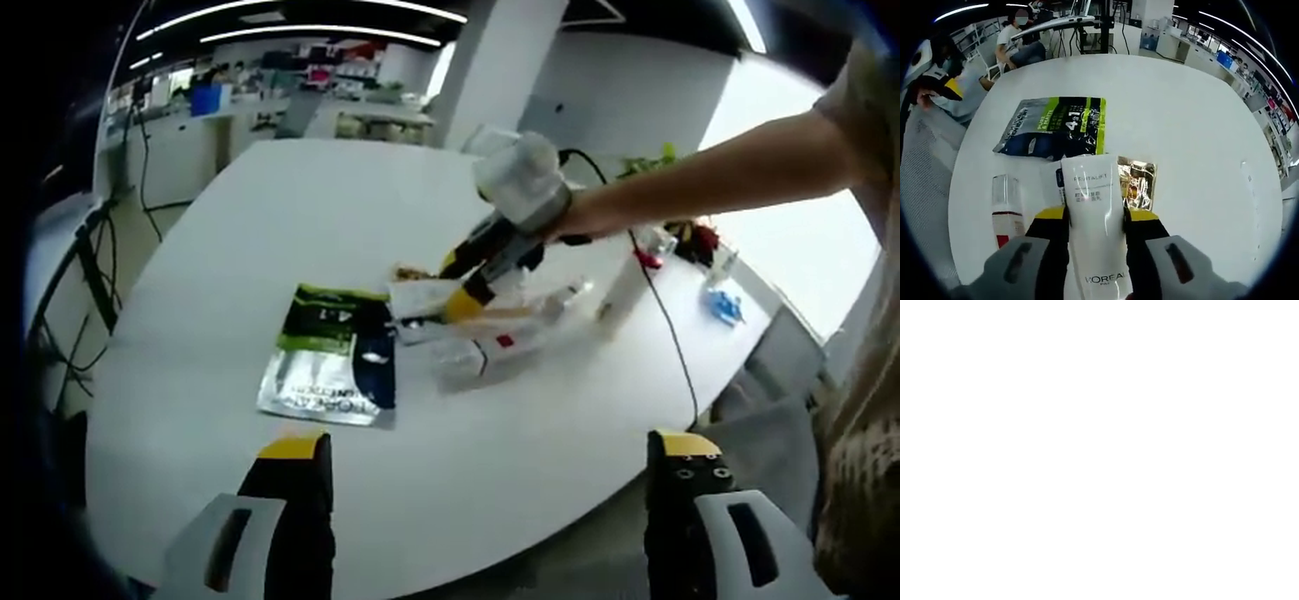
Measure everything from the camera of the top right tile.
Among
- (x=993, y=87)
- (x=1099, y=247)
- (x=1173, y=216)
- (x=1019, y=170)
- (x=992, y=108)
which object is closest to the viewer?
(x=1099, y=247)

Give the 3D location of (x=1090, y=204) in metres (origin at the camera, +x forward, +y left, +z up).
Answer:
(0.100, 0.006, -0.044)

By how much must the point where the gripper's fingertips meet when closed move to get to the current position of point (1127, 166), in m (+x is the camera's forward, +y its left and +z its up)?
(0.017, -0.022, 0.037)

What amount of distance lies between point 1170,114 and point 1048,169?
20.5 cm

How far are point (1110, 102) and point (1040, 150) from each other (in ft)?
0.43

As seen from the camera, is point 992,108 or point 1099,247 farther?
point 992,108

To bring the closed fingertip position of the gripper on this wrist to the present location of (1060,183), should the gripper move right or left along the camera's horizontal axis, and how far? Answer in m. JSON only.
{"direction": "left", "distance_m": 0.051}

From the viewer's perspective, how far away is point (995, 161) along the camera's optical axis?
14.3 centimetres

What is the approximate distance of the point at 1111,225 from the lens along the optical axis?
96 mm

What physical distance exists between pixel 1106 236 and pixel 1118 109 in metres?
0.17

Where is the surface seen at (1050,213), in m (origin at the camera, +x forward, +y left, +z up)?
(0.089, 0.038, -0.049)

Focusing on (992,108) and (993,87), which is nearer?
(992,108)

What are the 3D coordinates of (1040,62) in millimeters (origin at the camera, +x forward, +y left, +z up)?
(319, 183, 278)

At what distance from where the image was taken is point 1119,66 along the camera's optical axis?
28.7 centimetres

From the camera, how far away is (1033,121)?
176 millimetres

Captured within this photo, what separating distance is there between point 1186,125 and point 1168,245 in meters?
0.20

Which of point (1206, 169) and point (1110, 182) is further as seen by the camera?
point (1206, 169)

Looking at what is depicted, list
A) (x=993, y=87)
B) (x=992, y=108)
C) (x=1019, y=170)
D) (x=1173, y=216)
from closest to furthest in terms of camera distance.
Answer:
(x=1173, y=216) < (x=1019, y=170) < (x=992, y=108) < (x=993, y=87)

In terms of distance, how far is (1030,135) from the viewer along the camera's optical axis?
16.3 cm

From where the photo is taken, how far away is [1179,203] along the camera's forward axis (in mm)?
122

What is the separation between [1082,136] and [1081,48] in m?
1.58

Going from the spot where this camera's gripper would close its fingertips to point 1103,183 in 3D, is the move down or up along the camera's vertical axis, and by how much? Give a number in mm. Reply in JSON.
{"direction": "up", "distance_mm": 28}

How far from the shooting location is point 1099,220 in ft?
0.32

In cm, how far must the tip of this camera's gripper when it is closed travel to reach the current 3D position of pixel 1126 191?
2.2

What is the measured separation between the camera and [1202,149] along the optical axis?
162 mm

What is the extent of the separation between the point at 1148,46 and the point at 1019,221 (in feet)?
12.93

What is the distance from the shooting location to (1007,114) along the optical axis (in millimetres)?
192
